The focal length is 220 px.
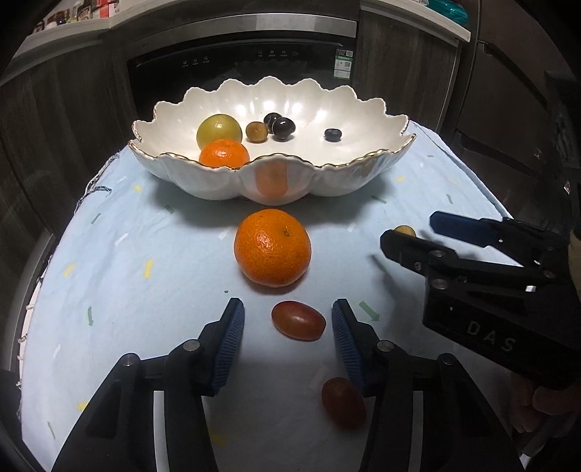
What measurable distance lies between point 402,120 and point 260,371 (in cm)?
24.8

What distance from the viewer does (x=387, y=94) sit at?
44.9cm

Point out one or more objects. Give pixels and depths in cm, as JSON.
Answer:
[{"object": "red grape tomato", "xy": [298, 320], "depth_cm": 10.8}, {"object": "scalloped bowl", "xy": [367, 171], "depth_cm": 13.0}]

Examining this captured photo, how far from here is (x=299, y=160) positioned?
104 mm

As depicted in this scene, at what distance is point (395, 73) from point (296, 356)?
653 millimetres

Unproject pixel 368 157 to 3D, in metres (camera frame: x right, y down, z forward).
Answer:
(0.046, -0.052, 0.113)

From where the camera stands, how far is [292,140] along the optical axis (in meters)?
0.247

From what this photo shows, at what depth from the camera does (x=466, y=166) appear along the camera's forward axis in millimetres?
248

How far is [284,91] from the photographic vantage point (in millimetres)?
277

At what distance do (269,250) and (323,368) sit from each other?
0.068 meters

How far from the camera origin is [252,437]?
0.078 meters

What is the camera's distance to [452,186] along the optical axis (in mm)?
216

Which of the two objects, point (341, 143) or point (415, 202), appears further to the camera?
point (341, 143)

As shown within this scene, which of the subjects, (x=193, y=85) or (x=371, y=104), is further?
(x=193, y=85)

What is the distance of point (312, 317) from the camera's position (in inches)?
4.29

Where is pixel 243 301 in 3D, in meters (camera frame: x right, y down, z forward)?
(-0.026, 0.032, 0.127)

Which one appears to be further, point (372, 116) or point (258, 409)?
point (372, 116)

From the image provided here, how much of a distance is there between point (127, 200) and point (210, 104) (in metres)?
0.173
